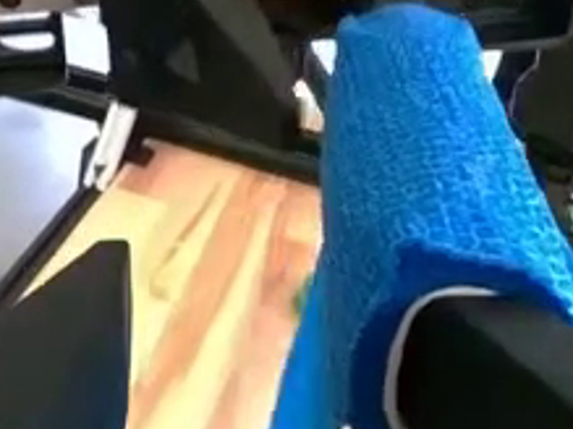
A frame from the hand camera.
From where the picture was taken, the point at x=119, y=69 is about 21.3 cm away.
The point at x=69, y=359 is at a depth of 7.3 cm.
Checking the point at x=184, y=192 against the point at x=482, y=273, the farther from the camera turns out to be the point at x=184, y=192.
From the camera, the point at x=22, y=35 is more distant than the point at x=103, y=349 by 14.3 cm.
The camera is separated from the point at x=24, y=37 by 22.9 cm.
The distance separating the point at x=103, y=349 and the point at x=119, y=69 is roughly 14.0 cm.
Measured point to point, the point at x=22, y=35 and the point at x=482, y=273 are 17.6 cm apart.
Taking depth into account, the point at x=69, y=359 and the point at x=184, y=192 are 65.9 cm apart.
